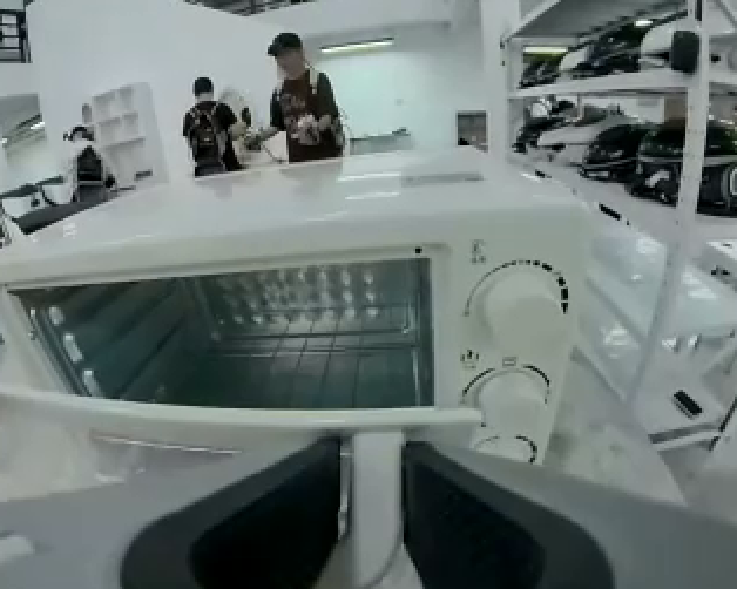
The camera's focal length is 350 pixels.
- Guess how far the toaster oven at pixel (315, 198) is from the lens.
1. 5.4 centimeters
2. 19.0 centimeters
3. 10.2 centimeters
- 2. 19.0 centimeters
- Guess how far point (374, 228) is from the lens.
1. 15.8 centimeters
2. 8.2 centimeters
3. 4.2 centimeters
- 1. 15.8 centimeters
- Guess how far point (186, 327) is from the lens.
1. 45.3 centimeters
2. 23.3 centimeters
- 1. 45.3 centimeters
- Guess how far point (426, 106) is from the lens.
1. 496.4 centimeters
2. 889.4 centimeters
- 1. 496.4 centimeters
